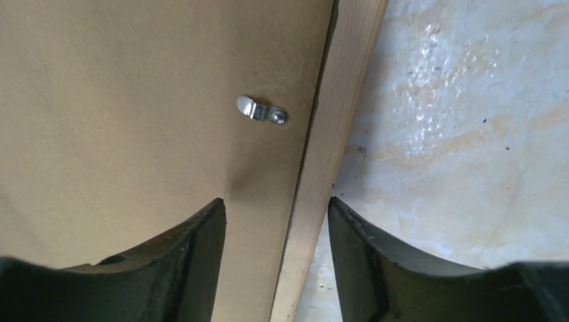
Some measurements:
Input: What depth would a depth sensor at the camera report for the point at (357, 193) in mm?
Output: 152
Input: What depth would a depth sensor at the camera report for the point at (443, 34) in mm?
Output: 108
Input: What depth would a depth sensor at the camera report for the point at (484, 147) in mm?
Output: 127
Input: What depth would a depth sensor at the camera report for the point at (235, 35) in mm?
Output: 115
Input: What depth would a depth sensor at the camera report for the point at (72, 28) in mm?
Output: 124
